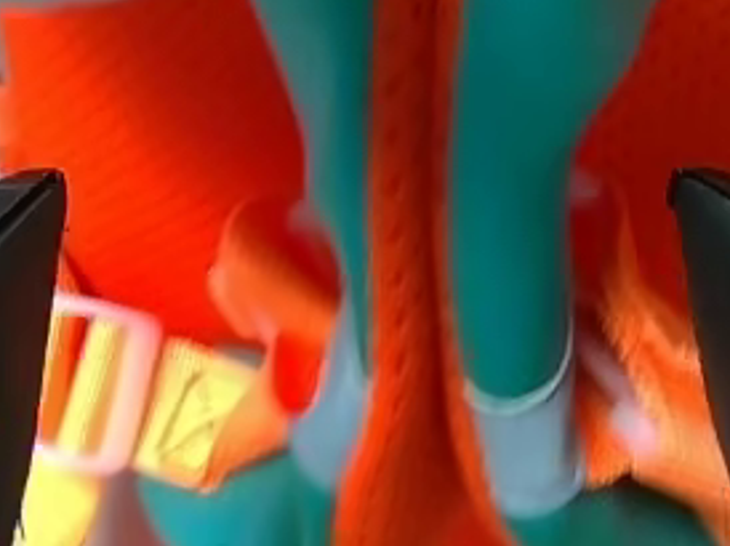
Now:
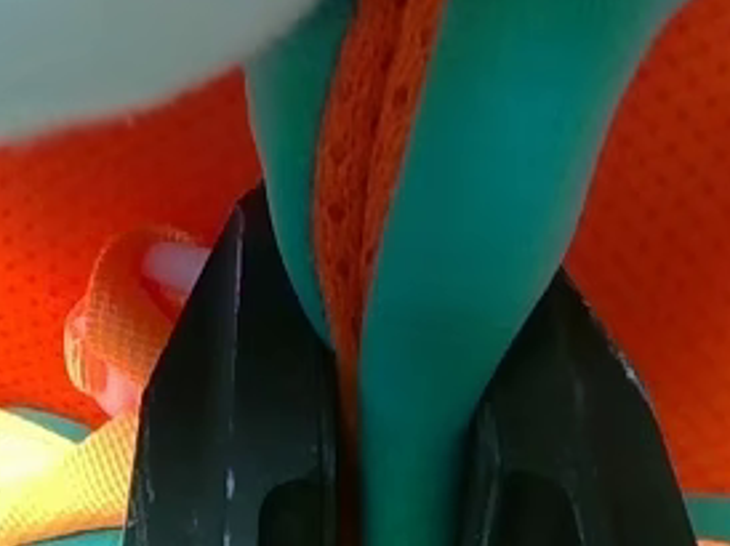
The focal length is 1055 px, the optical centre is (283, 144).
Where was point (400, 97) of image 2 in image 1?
moved
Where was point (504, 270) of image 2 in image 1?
moved
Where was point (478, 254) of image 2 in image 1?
moved
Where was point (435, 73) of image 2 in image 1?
moved
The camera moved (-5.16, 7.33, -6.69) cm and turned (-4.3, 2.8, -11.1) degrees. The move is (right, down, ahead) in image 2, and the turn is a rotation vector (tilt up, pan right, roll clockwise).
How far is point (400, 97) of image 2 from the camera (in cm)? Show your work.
In image 1: it moved, so can't triangulate
Depth ≈ 7.4 cm
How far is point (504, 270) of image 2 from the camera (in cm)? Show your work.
In image 1: it moved, so can't triangulate
Depth ≈ 8.1 cm
